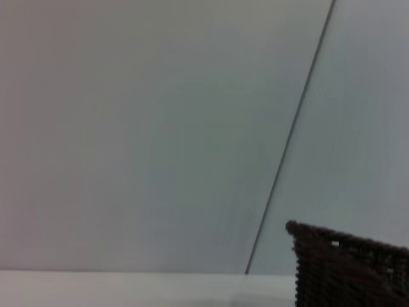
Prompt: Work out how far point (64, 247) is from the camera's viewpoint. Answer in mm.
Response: 438 mm

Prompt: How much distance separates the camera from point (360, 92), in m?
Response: 0.514 m

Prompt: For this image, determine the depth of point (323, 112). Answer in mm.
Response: 502 mm

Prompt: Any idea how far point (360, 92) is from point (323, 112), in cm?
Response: 6.1 cm

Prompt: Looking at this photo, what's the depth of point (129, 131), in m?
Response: 0.422 m

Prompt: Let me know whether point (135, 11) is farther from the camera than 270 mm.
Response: Yep

